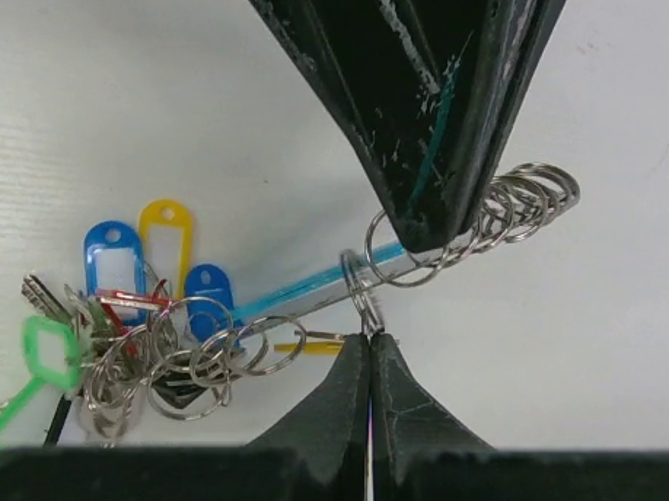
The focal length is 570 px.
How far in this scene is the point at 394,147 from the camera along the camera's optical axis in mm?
120

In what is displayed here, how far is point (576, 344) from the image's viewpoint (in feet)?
1.197

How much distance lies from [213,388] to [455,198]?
168 mm

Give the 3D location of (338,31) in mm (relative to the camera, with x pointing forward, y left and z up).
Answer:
(115, -1, 43)

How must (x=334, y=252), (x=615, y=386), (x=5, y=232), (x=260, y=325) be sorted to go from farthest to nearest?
(x=615, y=386) > (x=334, y=252) > (x=260, y=325) > (x=5, y=232)

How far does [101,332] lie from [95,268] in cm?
2.8

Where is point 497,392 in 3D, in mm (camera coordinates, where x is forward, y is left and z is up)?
(327, -97, -84)

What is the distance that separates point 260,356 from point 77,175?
0.106 m

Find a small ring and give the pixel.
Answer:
(368, 305)

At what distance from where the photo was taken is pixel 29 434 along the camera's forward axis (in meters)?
0.218

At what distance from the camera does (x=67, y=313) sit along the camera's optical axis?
0.228 m

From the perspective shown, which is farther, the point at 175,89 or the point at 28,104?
the point at 175,89

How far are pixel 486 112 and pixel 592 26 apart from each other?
15.27 inches

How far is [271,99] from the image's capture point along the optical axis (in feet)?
0.943

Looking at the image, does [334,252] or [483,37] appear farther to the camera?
[334,252]

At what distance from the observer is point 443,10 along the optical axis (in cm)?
10.1

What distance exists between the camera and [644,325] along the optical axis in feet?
1.322

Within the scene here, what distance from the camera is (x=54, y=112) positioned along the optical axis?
0.241 meters
